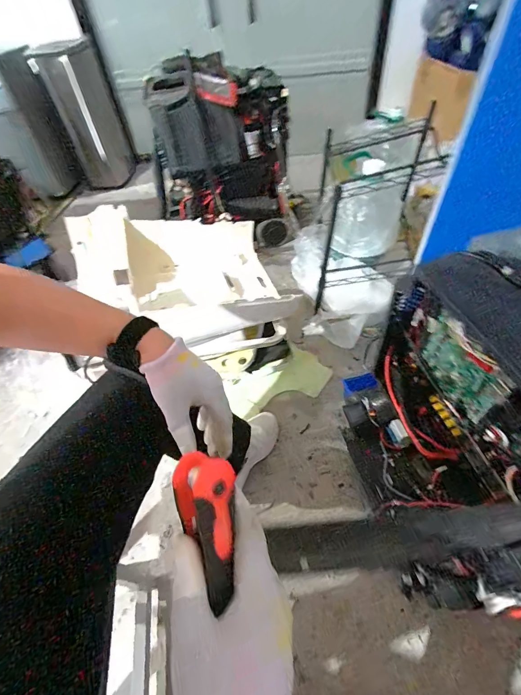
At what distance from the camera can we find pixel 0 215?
1.182 meters

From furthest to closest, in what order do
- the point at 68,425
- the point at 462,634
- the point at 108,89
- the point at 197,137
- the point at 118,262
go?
the point at 108,89 > the point at 197,137 > the point at 118,262 > the point at 462,634 > the point at 68,425

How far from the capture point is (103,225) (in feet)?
3.150

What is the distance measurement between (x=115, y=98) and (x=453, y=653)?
279.5 centimetres

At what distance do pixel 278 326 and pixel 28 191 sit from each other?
3.471 feet

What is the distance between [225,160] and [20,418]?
3.638ft

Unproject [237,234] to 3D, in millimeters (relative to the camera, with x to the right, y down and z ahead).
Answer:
(-74, -381, 1094)

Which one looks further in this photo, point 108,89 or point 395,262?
point 108,89

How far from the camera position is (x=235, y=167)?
1.228 m

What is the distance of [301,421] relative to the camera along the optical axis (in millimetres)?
974

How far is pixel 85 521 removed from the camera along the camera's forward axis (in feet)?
1.535

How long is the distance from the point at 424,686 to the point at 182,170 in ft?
5.034

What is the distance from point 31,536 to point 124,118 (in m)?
2.417

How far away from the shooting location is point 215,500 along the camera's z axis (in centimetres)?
22.1

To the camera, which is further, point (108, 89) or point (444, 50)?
point (108, 89)

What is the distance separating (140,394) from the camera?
0.504m

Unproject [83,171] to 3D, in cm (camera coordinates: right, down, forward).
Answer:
(-120.3, -121.3, 225.0)

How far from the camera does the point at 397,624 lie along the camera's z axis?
2.227 ft

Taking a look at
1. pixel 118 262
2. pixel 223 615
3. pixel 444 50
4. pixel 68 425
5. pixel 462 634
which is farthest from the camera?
pixel 444 50

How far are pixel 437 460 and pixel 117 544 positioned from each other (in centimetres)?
51.0

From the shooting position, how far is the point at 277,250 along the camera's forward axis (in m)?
1.495

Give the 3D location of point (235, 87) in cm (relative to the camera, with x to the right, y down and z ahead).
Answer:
(-7.3, -80.6, 100.3)

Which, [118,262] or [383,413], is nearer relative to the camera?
[383,413]
